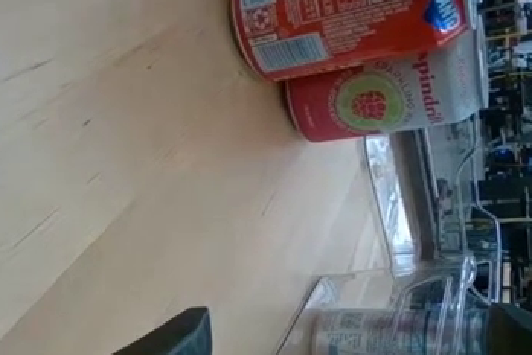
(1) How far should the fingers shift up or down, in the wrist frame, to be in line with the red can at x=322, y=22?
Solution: up 74 millimetres
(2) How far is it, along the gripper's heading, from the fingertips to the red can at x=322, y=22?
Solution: 179 millimetres
